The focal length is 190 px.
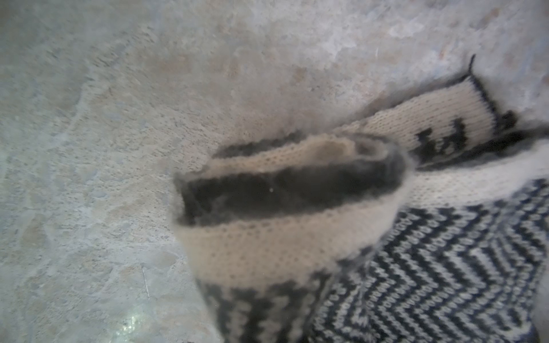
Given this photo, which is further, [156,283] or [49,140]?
[156,283]

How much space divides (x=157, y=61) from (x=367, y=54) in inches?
4.06

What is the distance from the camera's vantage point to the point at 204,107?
0.324ft

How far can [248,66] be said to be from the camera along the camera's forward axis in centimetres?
9.5

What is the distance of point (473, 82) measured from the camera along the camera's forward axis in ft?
0.32

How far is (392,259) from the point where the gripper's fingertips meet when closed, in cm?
6.6

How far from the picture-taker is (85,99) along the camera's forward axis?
96 mm

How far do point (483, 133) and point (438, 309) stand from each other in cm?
9.0

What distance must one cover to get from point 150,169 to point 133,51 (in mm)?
54

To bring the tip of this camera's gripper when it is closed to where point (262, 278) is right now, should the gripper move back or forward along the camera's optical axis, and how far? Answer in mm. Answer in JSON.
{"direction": "back", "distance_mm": 36}

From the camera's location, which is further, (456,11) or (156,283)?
(156,283)

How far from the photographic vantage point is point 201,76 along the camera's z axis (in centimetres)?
9.5

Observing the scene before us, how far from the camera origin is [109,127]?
9.9 centimetres

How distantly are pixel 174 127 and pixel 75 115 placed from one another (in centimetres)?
4.9

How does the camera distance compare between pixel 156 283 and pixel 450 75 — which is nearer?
pixel 450 75

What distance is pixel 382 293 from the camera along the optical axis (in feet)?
0.35

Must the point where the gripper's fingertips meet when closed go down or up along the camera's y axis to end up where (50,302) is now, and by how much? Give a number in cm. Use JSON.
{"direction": "down", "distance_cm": 2.5}

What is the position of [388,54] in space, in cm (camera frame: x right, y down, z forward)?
(6.0, -5.7, 9.6)

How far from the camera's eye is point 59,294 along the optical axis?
0.398 feet

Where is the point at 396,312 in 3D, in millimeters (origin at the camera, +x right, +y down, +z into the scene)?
(73, 72, 109)

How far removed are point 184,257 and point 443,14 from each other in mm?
184

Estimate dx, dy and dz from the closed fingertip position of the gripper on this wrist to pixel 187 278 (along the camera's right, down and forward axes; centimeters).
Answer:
(-5.2, 1.0, 2.8)

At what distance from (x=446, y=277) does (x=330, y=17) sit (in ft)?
0.43

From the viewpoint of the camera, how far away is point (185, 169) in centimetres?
10.6

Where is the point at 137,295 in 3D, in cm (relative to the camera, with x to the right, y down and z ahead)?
(-8.5, 7.2, 12.4)
